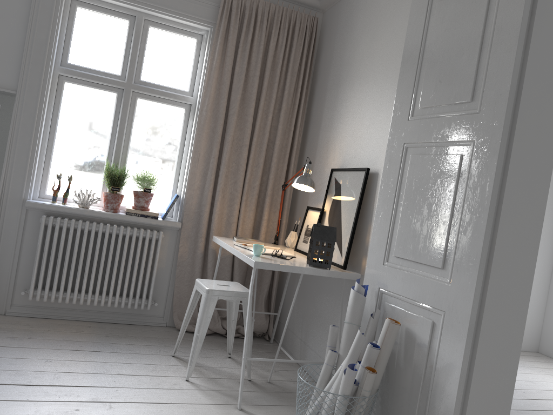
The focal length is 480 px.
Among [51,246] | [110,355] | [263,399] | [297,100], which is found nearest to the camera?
[263,399]

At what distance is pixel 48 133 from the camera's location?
3.47 meters

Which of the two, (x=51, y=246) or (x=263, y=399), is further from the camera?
(x=51, y=246)

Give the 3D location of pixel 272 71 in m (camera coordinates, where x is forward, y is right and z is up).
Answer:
(3.84, -0.03, 1.08)

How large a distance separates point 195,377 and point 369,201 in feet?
4.79

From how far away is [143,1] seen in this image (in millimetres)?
3531

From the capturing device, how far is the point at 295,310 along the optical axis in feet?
11.8

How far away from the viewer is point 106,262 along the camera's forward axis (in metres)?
3.59

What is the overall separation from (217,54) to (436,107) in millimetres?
1985

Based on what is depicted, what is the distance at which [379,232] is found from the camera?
7.90 feet

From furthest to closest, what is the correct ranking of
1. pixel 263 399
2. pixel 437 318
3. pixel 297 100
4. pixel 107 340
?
pixel 297 100, pixel 107 340, pixel 263 399, pixel 437 318

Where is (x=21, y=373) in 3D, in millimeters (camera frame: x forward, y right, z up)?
(2488, -1326, -871)

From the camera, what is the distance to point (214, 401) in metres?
2.55

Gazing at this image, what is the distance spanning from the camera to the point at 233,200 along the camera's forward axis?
12.3ft

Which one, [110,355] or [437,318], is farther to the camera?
[110,355]

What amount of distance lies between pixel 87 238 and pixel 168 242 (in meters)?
0.58

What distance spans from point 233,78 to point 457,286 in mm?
2427

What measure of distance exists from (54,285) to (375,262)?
228 centimetres

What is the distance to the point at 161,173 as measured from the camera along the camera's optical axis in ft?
12.4

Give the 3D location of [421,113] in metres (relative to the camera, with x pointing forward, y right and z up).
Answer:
(2.28, 0.69, 0.44)

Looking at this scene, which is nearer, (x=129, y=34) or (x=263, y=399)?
(x=263, y=399)

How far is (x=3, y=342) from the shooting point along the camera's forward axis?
9.40ft

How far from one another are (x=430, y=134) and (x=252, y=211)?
1.86 meters
